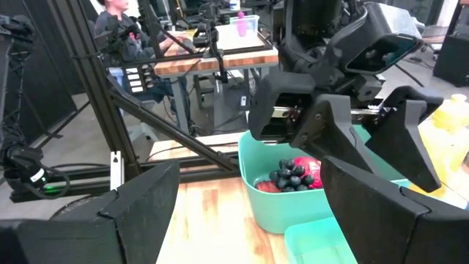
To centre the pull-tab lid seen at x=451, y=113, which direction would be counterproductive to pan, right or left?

left

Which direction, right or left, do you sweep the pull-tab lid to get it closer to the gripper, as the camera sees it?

left

